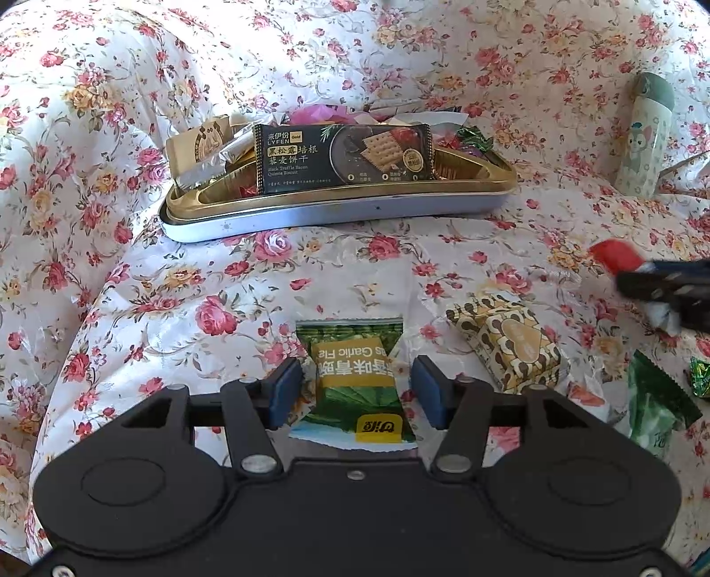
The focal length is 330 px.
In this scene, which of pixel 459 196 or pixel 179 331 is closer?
pixel 179 331

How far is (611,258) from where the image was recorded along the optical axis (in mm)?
167

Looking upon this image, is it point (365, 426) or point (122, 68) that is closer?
point (365, 426)

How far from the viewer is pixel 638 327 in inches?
6.83

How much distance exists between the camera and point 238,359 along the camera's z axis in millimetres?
164

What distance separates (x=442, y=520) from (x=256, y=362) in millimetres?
136

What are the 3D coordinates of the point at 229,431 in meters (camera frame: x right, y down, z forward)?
(-0.031, 0.034, 0.069)

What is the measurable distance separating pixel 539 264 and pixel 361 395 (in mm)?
172

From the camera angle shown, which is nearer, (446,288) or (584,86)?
(446,288)

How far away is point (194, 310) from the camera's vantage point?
181 millimetres

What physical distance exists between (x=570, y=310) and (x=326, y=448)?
174 millimetres

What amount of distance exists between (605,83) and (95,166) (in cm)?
59.5

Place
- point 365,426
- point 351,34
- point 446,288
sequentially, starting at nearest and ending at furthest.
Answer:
point 365,426 → point 446,288 → point 351,34

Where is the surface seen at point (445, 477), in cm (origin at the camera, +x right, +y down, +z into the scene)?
(1.7, 3.7, 5.6)

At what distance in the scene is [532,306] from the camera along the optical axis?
0.628ft

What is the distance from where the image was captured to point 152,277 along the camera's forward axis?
0.689 feet

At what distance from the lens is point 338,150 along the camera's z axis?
226 mm

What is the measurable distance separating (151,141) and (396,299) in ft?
0.909

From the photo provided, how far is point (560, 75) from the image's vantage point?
294mm

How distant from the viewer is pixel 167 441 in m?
0.060

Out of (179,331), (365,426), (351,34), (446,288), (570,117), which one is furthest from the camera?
(570,117)

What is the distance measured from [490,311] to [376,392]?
0.085 meters

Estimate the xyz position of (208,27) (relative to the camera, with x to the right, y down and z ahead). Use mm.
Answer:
(-166, -291, 252)
